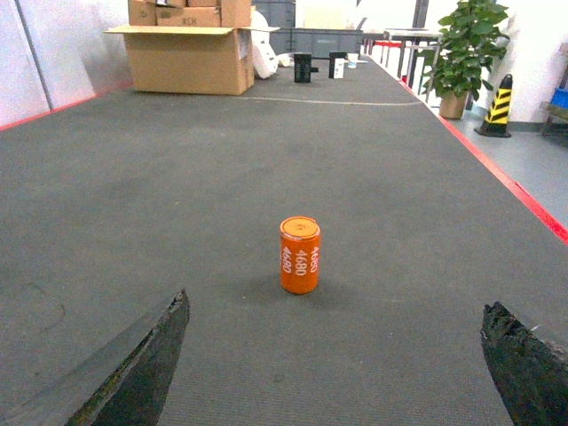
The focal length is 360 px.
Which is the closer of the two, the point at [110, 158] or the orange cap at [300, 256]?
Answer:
orange cap at [300, 256]
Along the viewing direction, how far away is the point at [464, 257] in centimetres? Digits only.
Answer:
48.7
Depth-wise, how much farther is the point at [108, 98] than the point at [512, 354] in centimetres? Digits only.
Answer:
130.0
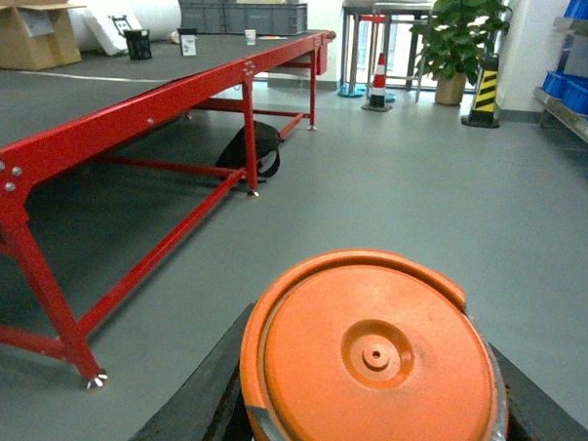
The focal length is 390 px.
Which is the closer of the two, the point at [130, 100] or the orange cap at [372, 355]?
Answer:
orange cap at [372, 355]
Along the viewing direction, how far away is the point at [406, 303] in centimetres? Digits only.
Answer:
6.9
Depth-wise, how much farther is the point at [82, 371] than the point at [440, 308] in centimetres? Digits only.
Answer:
112.6
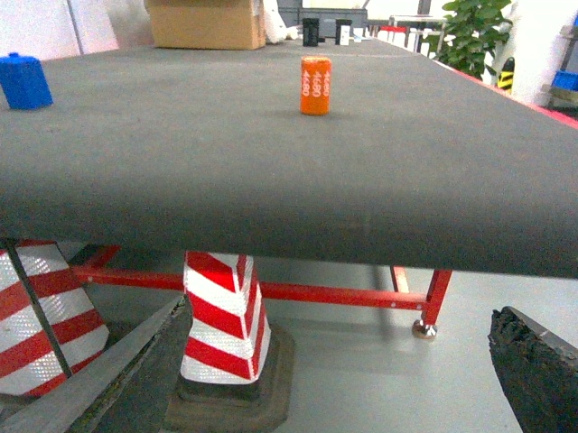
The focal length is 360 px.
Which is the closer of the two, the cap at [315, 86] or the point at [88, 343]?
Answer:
cap at [315, 86]
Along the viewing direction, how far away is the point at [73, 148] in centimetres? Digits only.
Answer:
41.7
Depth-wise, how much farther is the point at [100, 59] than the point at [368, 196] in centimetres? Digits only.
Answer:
88.6
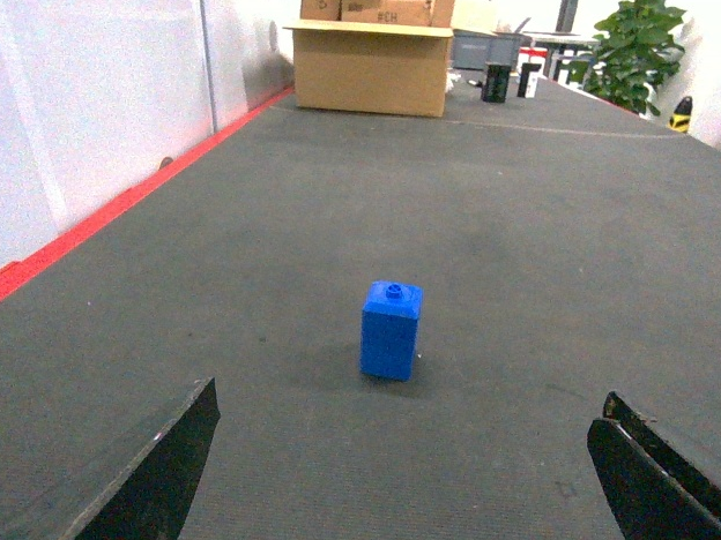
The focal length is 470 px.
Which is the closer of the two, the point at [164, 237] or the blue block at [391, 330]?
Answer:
blue block at [391, 330]
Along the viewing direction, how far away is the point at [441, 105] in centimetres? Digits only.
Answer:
141.3
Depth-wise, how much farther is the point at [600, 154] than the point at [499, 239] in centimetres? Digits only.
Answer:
47.0
